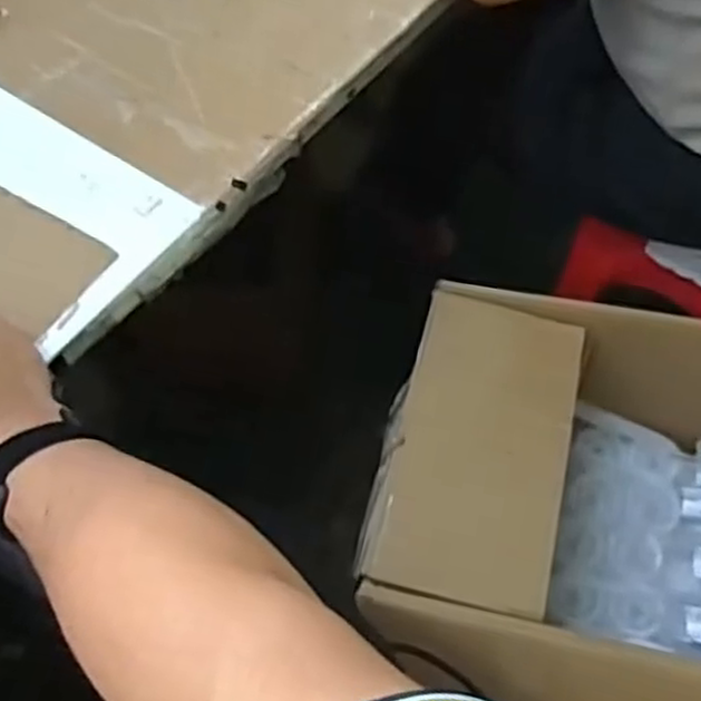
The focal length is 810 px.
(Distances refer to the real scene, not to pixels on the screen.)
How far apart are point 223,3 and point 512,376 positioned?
1.382ft

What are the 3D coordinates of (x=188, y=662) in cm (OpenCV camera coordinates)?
(-5.5, 10.6, 27.7)

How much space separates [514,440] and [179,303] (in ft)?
2.04

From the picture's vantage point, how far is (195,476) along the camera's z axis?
125.4 centimetres

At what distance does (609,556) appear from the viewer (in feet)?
2.96

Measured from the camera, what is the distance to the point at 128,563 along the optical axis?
312 millimetres

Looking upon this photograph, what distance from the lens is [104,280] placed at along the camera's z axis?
0.53m

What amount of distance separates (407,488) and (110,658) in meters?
0.44

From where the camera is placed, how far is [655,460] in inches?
37.87

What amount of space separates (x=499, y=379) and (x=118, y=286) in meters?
0.39

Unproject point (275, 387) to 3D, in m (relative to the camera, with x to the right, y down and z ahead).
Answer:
(-0.118, 0.060, 1.311)

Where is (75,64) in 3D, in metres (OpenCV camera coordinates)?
(-0.217, -0.227, 0.644)

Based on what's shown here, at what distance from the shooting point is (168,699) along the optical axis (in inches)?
11.22

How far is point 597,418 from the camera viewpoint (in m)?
1.01

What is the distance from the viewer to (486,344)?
2.607 feet

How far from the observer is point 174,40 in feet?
2.09

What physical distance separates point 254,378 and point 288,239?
0.23 meters
